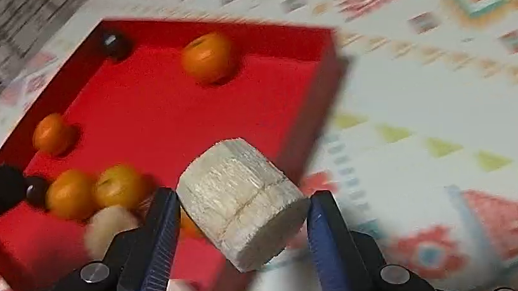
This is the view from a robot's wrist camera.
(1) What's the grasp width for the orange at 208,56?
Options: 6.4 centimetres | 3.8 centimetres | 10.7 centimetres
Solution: 3.8 centimetres
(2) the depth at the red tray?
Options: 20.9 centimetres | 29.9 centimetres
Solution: 29.9 centimetres
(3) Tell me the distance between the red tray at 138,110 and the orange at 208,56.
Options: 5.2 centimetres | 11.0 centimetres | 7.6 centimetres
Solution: 7.6 centimetres
